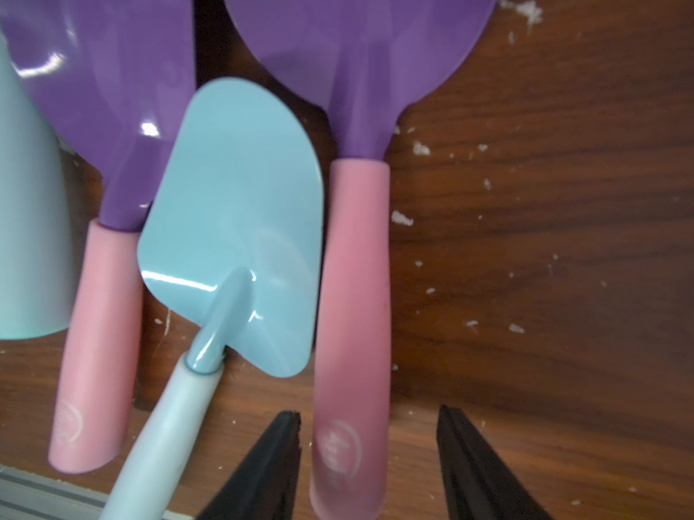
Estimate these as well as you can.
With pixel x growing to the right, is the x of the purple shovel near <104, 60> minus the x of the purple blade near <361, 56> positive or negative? negative
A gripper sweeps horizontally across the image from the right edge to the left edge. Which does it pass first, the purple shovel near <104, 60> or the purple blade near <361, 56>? the purple blade
